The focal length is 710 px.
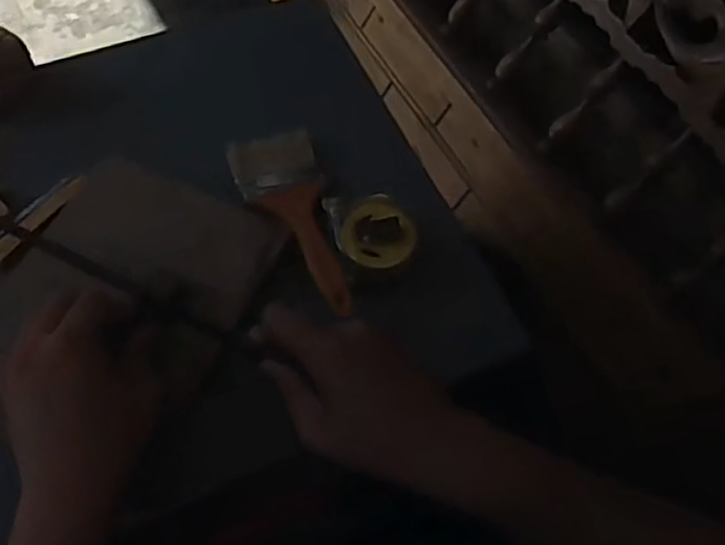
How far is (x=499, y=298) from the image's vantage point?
1.700ft

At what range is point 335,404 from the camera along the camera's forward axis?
41.8 centimetres

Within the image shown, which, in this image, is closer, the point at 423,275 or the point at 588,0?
the point at 423,275

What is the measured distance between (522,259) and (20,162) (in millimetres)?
536

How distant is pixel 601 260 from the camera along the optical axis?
75.2 cm

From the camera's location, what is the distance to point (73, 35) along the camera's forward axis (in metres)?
1.359

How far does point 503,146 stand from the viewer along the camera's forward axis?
0.852 m

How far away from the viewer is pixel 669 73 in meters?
0.711

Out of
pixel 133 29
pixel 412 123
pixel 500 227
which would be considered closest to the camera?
pixel 500 227

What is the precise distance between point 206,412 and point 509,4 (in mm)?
702

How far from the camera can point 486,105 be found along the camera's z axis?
0.866m

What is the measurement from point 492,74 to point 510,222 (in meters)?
0.184

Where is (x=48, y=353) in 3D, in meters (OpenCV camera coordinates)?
(-0.177, 0.046, 0.398)

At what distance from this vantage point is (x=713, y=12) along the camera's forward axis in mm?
672

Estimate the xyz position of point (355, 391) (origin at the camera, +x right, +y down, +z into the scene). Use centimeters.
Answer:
(-0.4, 7.1, 41.9)

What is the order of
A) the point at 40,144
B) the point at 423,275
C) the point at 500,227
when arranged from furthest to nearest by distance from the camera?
the point at 500,227, the point at 40,144, the point at 423,275

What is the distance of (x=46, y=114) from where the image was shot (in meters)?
0.576

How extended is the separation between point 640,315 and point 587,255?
0.275 feet

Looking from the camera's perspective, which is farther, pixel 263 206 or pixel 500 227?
pixel 500 227

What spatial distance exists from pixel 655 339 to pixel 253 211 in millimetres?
451

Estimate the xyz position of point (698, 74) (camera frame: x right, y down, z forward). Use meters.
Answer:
(0.328, -0.193, 0.690)

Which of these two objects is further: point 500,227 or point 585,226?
point 500,227

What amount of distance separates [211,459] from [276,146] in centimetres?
25.1
